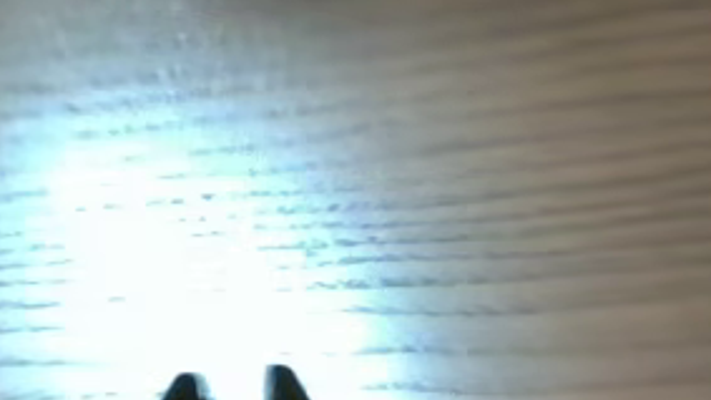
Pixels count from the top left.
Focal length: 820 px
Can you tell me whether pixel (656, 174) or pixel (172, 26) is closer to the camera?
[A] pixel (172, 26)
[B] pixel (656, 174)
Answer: [A] pixel (172, 26)
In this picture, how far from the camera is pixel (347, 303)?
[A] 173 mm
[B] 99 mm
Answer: [A] 173 mm
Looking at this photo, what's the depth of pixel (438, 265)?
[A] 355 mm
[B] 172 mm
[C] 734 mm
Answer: [B] 172 mm
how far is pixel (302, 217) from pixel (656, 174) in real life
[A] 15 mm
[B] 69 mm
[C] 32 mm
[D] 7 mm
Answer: [B] 69 mm
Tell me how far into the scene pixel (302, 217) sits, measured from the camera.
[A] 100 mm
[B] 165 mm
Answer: [B] 165 mm
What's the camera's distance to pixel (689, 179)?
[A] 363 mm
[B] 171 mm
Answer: [B] 171 mm
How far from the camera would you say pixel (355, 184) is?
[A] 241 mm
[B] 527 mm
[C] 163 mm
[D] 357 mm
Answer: [C] 163 mm
